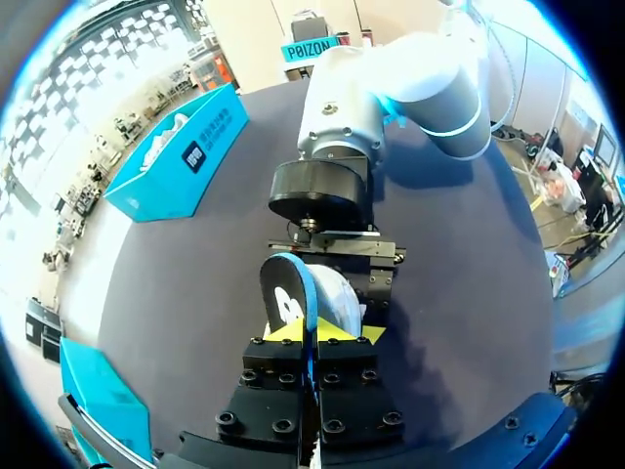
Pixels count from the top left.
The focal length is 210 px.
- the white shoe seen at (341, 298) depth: 13 cm.
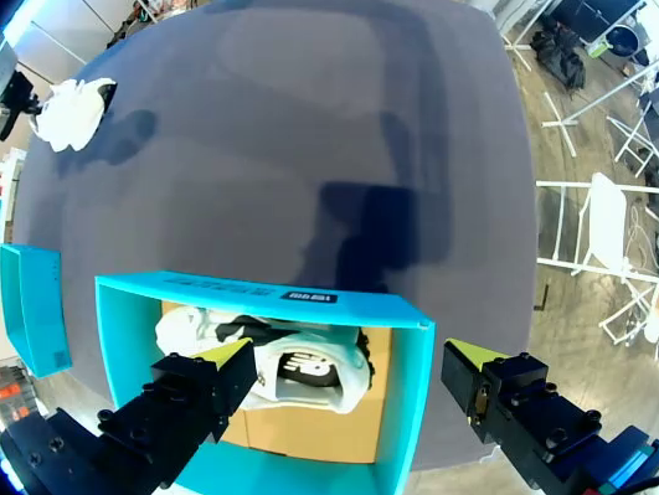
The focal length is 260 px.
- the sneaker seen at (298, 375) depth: 29 cm.
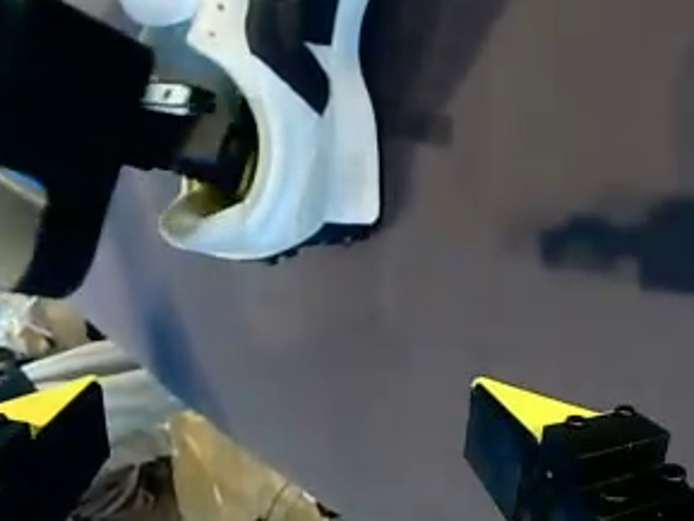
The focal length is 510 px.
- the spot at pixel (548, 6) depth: 21 cm.
